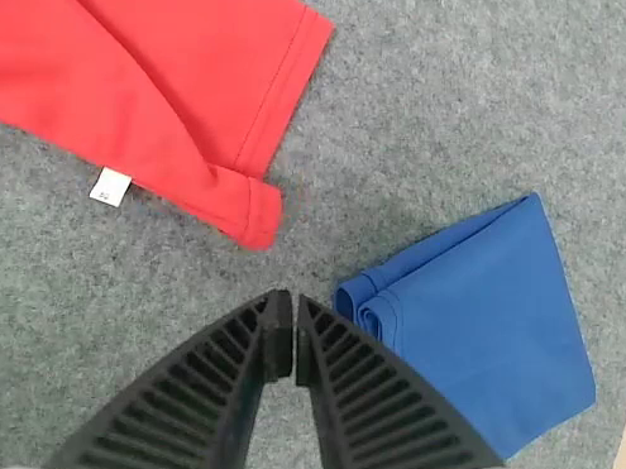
[request] need distance the blue shirt at (483, 330) to the white tag at (110, 185)
Measure in m.
[reply] 0.242
[request] How far away from the viewer does the blue shirt at (483, 330) sit? Measure in m.
[reply] 0.367
[request] How distant is point (433, 23) from point (202, 414)? Measure in m.
[reply] 0.333
